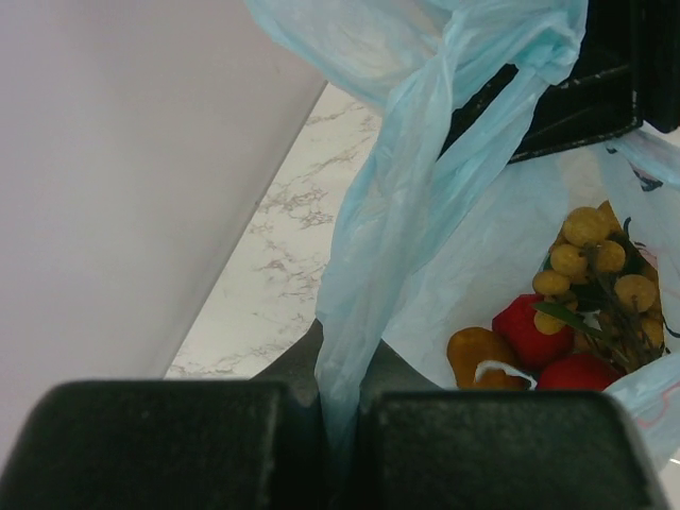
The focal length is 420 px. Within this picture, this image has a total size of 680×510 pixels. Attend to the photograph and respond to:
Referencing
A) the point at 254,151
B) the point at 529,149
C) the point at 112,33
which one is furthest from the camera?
the point at 254,151

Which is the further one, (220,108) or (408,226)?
(220,108)

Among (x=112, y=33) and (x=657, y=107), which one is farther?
(x=112, y=33)

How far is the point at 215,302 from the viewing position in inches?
22.52

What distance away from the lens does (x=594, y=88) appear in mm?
134

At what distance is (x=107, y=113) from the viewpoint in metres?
0.448

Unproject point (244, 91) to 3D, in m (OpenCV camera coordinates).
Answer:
(-0.145, -0.235, 0.594)

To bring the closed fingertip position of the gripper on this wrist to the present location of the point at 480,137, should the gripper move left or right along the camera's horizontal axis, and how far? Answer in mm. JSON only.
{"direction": "right", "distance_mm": 33}

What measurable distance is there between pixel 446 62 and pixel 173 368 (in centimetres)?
55.5

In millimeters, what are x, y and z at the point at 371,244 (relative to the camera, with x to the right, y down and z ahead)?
(5, -2, 91)

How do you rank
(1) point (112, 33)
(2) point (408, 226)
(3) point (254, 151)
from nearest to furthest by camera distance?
(2) point (408, 226), (1) point (112, 33), (3) point (254, 151)

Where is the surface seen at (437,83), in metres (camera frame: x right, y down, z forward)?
(0.019, -0.035, 0.085)

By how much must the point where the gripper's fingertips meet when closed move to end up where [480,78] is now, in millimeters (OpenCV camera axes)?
(32, -59, -56)

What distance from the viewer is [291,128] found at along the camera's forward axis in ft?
2.224

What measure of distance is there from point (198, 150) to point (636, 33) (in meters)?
0.520

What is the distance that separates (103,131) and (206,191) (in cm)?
15.2

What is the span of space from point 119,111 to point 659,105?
1.616 feet

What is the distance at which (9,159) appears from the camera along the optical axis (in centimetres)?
38.4

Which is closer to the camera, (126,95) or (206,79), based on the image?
(126,95)

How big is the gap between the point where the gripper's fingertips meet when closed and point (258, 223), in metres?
0.483

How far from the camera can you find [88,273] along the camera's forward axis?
1.512 ft

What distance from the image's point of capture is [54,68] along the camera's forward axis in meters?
0.400

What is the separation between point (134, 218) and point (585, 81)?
489 mm

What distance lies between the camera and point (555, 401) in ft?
0.109

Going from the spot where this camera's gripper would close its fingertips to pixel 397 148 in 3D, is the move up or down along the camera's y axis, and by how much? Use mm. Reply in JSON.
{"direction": "up", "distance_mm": 42}

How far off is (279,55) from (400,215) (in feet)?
2.087

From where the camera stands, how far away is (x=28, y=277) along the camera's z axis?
41.4 cm
